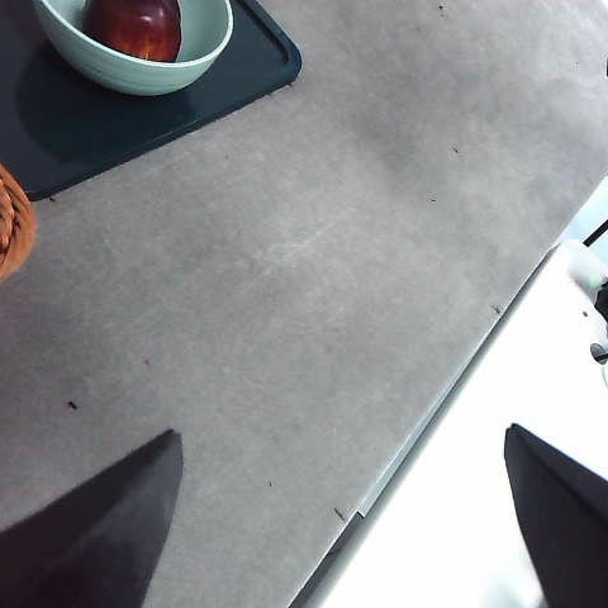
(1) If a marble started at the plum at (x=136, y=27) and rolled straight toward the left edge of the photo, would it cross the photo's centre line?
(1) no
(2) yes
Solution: (1) no
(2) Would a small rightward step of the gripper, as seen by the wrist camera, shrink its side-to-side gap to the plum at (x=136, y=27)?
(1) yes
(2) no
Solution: (2) no
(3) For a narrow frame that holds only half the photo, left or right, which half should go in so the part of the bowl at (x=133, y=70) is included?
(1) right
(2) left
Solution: (2) left
